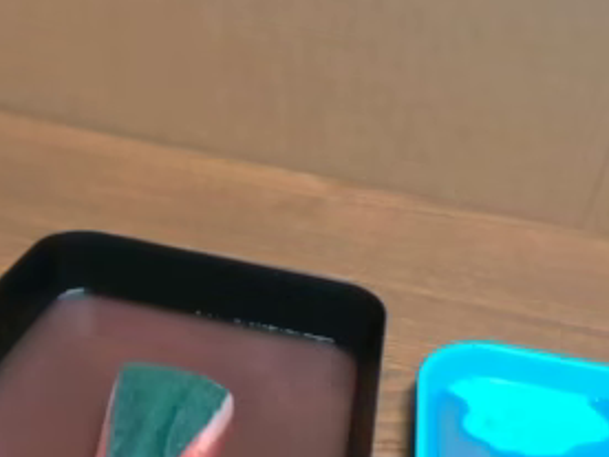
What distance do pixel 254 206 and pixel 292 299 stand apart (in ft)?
0.573

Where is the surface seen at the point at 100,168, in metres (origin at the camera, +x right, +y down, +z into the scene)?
(-0.159, -0.046, 0.578)

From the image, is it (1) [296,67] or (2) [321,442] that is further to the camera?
(1) [296,67]

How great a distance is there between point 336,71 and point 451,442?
0.342 meters

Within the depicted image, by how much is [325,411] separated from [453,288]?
0.170 metres

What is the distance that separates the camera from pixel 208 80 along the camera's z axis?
61.4cm

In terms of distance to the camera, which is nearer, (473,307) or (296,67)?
(473,307)

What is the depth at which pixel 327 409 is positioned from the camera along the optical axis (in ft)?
1.165

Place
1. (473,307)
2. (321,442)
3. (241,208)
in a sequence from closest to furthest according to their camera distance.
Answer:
(321,442), (473,307), (241,208)

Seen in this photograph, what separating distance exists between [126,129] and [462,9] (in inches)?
11.83

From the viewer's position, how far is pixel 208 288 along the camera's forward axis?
400 mm

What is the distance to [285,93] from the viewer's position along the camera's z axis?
0.608m

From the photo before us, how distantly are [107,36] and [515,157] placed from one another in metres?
0.353

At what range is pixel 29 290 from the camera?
1.233 ft

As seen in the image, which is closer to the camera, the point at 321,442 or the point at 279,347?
the point at 321,442

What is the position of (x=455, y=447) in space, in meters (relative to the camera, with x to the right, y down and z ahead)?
(0.075, 0.108, 0.344)

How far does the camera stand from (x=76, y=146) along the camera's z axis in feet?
1.986

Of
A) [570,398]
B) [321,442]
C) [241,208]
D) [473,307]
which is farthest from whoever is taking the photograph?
[241,208]

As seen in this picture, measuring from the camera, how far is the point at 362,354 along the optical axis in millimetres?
385

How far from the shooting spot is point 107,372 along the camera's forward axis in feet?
1.170

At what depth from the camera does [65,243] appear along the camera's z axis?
39.4cm

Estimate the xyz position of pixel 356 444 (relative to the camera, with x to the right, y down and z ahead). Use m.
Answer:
(0.024, 0.099, 0.321)

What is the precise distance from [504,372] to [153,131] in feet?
1.251
